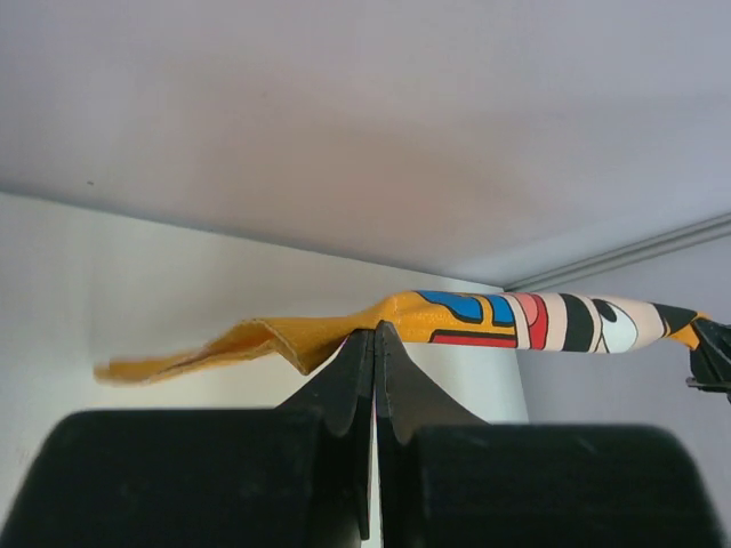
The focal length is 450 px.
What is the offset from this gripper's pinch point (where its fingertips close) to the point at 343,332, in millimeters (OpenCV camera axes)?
(-10, -1, -8)

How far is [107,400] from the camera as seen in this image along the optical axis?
1.459 ft

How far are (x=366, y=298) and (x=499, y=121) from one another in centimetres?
37.3

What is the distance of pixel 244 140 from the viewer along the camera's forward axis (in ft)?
1.333

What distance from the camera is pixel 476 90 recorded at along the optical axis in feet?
1.214

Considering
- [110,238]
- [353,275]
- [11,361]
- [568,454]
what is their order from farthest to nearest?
[353,275], [110,238], [11,361], [568,454]

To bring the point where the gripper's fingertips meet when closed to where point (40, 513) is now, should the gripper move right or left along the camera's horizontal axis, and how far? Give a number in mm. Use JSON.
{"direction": "left", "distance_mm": 24}

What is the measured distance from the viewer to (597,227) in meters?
0.724

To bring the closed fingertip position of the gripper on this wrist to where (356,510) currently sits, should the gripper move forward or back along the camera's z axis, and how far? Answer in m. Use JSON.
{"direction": "back", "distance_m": 0.082}

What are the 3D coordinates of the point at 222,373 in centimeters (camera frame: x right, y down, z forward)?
(-17.7, 11.8, 52.8)

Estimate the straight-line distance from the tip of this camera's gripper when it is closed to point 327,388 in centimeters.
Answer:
6.2

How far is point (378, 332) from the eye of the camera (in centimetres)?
13.0

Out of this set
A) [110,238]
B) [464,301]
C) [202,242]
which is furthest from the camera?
[202,242]

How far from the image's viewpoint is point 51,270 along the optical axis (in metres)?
0.445

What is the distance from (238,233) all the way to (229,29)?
0.339 m

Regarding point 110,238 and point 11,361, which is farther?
point 110,238

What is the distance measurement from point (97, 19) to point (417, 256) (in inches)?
22.34

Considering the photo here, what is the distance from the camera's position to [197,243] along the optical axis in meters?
0.555

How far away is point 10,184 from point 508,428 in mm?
554

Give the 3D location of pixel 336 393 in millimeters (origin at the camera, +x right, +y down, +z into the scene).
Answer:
(-7, 23, 86)

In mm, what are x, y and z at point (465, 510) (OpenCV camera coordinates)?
(6, 16, 30)

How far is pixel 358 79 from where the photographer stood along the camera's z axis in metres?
0.345

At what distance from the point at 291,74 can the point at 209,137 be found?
0.110m

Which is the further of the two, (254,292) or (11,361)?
(254,292)

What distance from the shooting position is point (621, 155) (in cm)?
50.2

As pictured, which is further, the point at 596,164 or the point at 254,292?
the point at 254,292

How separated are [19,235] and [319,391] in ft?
1.605
